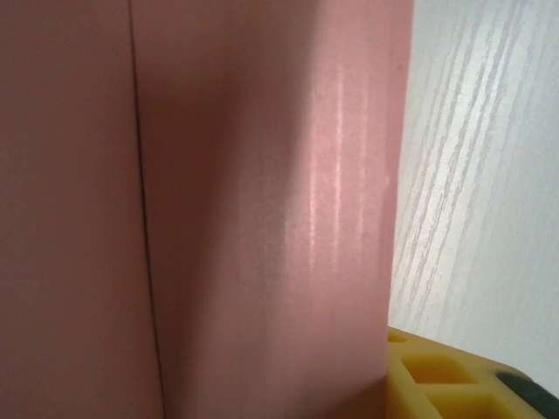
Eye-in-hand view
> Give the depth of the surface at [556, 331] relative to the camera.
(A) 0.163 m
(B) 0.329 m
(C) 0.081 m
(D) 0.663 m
A
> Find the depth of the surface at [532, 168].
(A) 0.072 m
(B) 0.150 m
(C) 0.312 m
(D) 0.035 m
B
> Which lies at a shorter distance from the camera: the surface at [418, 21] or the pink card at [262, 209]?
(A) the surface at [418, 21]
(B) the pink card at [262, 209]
B
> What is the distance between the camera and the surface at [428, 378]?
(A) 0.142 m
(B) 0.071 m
B
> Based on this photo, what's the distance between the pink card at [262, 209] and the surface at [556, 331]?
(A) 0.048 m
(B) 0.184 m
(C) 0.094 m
B
